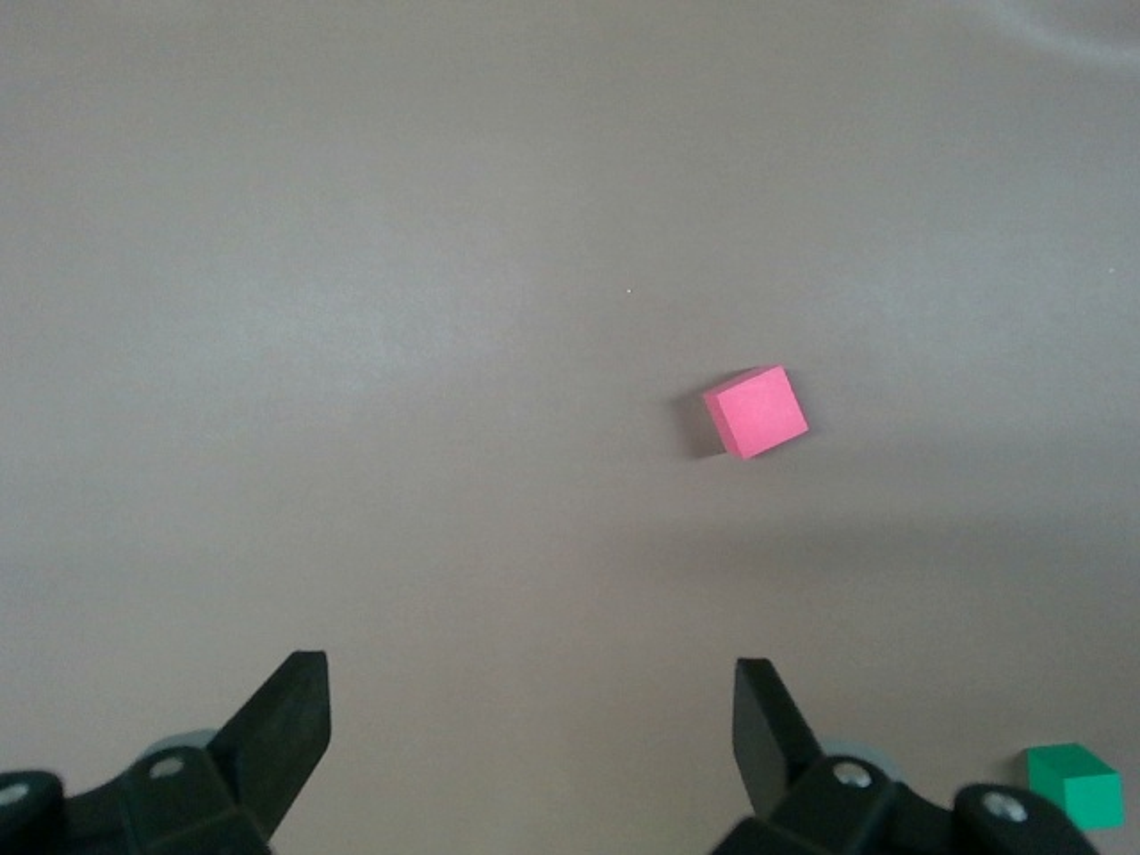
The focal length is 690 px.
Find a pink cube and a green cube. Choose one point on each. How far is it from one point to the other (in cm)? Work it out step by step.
Pink cube: pixel (754, 408), depth ≈ 56.7 cm
Green cube: pixel (1071, 775), depth ≈ 60.7 cm
Offset in the image plane ≈ 43.6 cm
Depth offset = 60.7 - 56.7 = 4.0 cm
Straight-line distance = √(offset in the image plane² + depth offset²) = √(43.6² + 4.0²) = 43.8 cm
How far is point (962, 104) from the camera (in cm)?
60.4
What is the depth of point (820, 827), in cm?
9.5
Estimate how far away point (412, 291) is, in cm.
61.8
